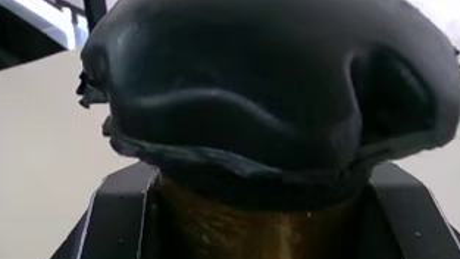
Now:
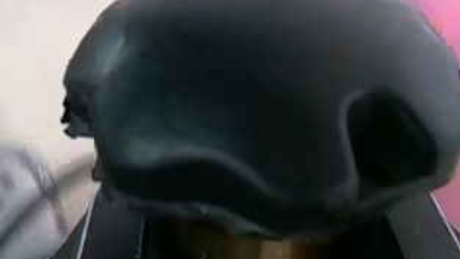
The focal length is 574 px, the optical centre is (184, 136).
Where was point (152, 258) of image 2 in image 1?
on the gripper
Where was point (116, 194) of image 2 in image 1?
on the gripper
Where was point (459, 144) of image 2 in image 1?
on the gripper
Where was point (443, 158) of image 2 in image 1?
on the gripper
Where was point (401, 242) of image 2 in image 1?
on the gripper
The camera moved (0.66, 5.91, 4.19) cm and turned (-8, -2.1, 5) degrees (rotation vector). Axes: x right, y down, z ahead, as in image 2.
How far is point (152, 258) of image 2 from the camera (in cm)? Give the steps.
In image 1: it moves with the camera, so can't triangulate
Depth ≈ 7.0 cm
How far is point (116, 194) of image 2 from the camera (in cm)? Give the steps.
In image 1: it moves with the camera, so can't triangulate
Depth ≈ 6.1 cm
